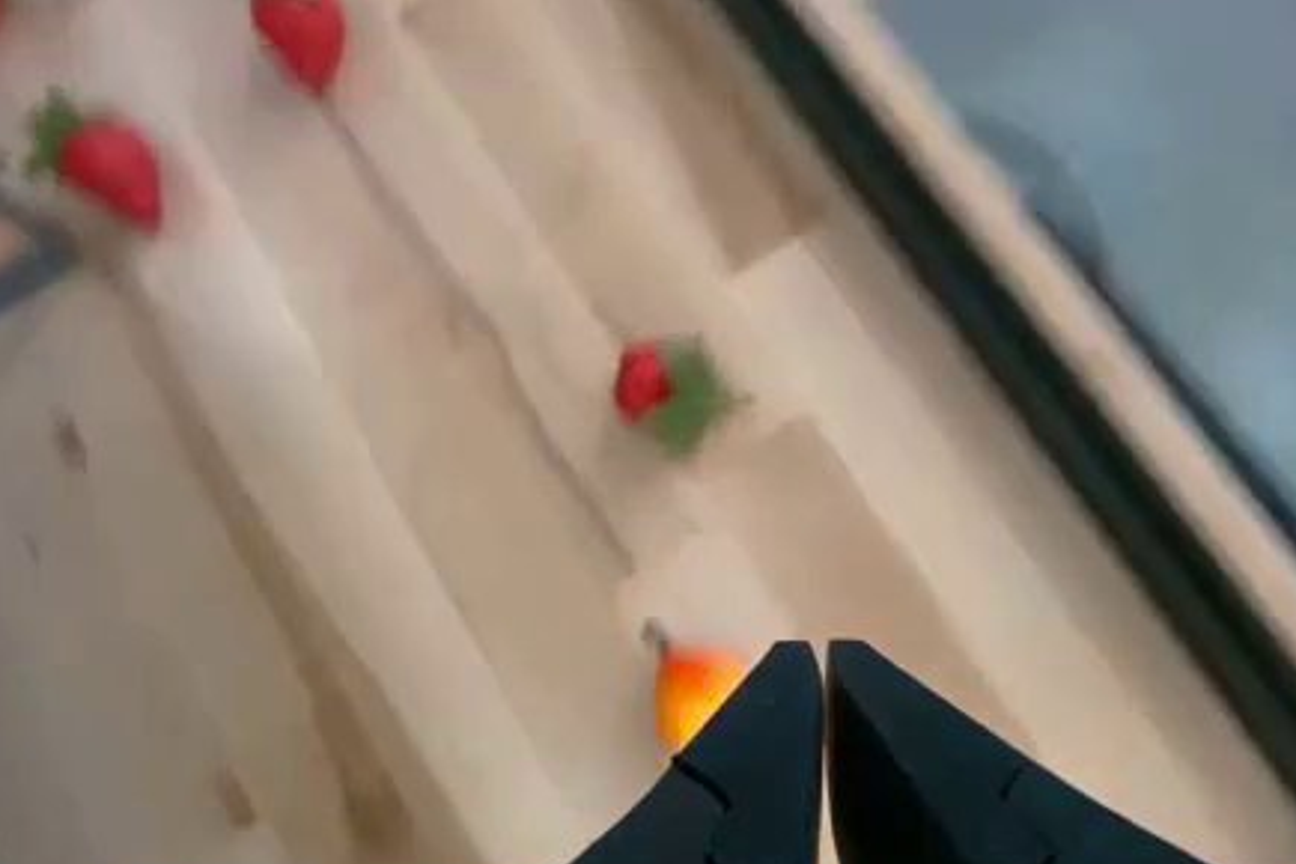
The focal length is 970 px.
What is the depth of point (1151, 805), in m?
0.284
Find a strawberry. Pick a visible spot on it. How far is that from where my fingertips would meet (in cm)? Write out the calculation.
Where the fingertips would meet: pixel (841, 696), depth: about 10.9 cm
Strawberry: pixel (311, 52), depth: about 34.7 cm
Ahead = object depth - fingertip depth = 34.7 - 10.9 = 23.8 cm
Right of the fingertips: about -16.8 cm
Down from the fingertips: about -19.1 cm
Straight-line distance = sqrt(ahead^2 + right^2 + down^2) = sqrt(23.8^2 + (-16.8)^2 + (-19.1)^2) = 34.8 cm
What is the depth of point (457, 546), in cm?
32.0
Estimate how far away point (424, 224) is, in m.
0.344
